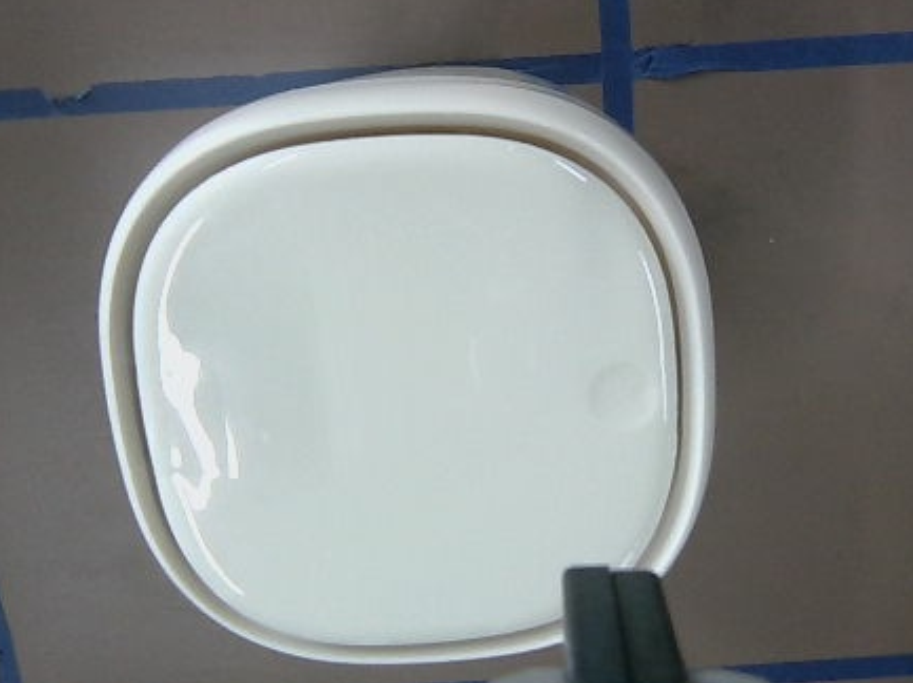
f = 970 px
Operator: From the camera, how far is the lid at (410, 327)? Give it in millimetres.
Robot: The depth is 203 millimetres.
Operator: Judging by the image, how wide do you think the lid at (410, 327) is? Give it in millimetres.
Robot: I'd say 129 millimetres.
